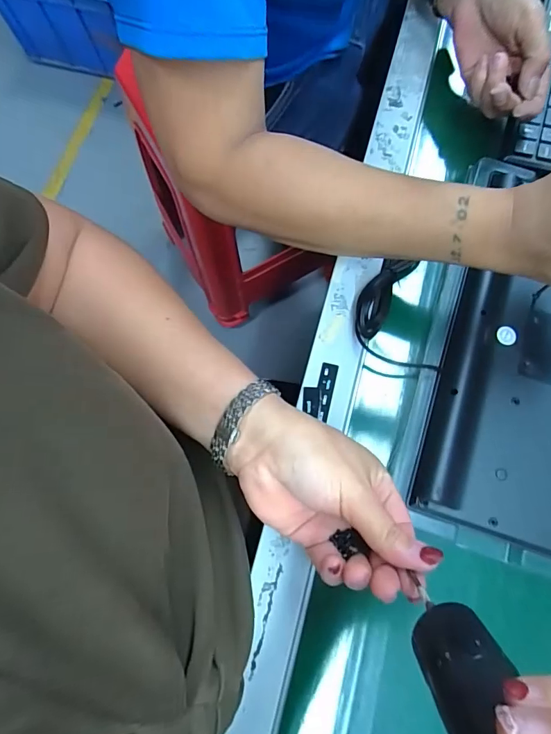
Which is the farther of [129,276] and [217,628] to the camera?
[129,276]

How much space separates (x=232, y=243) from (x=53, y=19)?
1.038m

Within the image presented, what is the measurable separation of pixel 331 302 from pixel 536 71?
256 mm

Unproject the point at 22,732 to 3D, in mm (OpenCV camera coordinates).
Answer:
(-72, 105, 134)

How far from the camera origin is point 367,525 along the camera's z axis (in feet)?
0.794

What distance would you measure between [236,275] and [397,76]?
60.2 centimetres

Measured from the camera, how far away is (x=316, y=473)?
241 mm

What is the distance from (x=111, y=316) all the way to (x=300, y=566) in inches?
8.41

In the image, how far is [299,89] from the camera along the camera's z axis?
0.498m

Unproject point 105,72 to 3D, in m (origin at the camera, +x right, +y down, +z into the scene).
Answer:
(-0.552, -0.970, 1.410)

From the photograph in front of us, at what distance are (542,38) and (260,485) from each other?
40.3 cm

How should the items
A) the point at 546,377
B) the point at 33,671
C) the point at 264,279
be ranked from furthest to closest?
1. the point at 264,279
2. the point at 546,377
3. the point at 33,671

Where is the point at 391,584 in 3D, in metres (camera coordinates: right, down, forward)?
(0.064, 0.118, 0.231)

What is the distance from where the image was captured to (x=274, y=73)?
0.458 metres

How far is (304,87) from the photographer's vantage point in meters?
0.501

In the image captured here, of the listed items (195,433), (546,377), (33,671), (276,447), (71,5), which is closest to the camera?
(33,671)

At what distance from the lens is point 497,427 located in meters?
0.306

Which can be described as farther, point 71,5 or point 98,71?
point 98,71

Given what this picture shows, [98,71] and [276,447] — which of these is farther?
[98,71]

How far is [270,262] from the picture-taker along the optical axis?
3.097 feet

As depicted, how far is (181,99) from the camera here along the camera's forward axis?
26.4cm

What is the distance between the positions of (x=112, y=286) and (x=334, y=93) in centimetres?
43.7

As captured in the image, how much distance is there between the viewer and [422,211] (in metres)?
0.255
